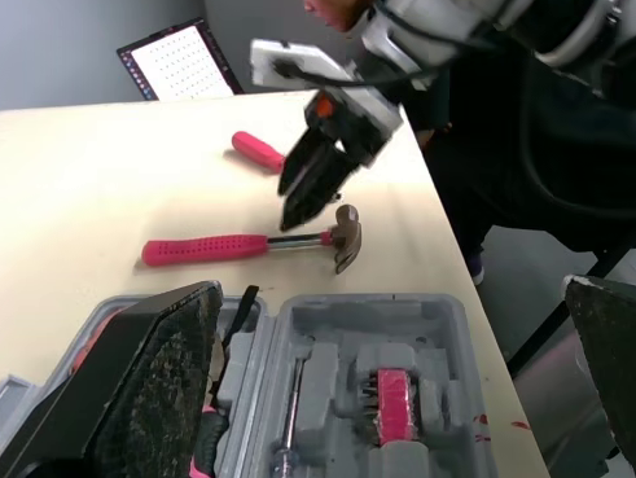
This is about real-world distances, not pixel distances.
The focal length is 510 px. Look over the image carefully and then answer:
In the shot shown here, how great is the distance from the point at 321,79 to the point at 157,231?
21.3 centimetres

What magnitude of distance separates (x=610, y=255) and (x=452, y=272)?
67.4 centimetres

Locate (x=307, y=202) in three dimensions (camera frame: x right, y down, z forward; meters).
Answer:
(-0.007, -0.026, 0.369)

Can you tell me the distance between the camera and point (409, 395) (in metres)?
0.266

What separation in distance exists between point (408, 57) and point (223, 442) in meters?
0.247

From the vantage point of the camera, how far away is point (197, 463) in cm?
24.2

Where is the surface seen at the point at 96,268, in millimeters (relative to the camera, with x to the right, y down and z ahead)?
(-176, 24, 415)

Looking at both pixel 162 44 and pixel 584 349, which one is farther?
pixel 162 44

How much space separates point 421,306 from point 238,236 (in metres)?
0.167

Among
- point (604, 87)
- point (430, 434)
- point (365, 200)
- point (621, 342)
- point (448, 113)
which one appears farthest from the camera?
point (448, 113)

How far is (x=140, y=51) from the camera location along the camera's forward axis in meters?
1.021

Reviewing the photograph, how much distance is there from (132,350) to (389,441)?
0.204 metres

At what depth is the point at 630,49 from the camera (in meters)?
0.285

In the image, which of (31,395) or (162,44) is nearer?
(31,395)

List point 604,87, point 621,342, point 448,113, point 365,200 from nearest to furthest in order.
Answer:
point 621,342 < point 604,87 < point 365,200 < point 448,113

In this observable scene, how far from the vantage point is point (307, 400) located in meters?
0.274

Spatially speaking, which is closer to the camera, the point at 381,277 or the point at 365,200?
the point at 381,277

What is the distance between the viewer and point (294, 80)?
33.0 centimetres

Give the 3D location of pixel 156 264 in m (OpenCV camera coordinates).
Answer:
(-0.126, 0.020, 0.407)

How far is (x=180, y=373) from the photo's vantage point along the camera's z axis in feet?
0.260

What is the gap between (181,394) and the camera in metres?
0.079

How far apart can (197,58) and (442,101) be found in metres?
0.593

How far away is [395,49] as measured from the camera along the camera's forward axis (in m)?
0.316
